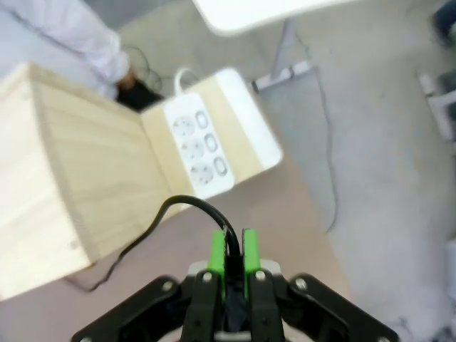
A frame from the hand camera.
The white power strip measures 7.0 cm across.
Physically, the white power strip is about 18.1 cm in length.
The distance between the lens and the white power strip is 41.6 cm.
